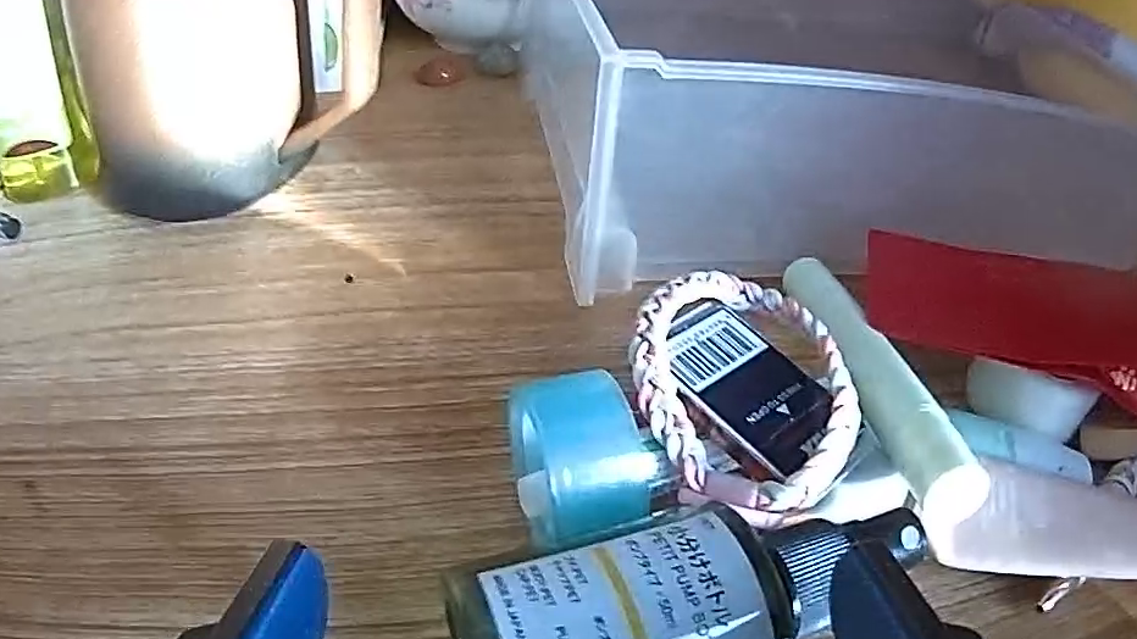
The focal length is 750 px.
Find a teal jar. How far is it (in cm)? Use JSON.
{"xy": [584, 454], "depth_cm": 13.8}
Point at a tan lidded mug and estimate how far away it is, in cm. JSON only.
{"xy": [188, 42], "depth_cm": 19.0}
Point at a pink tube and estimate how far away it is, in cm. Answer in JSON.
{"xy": [1103, 540], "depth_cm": 14.5}
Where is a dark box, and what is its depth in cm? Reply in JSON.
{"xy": [743, 405], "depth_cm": 15.6}
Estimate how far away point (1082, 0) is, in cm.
31.7
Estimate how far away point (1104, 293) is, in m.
0.185
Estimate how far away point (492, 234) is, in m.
0.242
